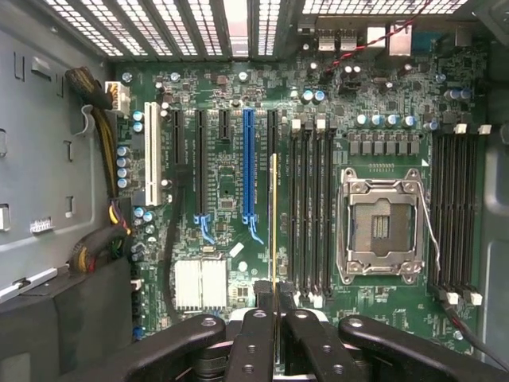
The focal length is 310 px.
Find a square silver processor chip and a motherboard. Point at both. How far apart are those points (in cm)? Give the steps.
Square silver processor chip: at (380, 212), depth ≈ 27.2 cm
Motherboard: at (308, 163), depth ≈ 27.1 cm
Offset across the image ≈ 7.6 cm
Depth offset = 27.2 − 27.1 = 0.1 cm
Straight-line distance = √(offset across the image² + depth offset²) = √(7.6² + 0.1²) = 7.6 cm
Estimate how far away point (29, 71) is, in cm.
17.7
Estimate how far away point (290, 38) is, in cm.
25.6
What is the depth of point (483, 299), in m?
0.28
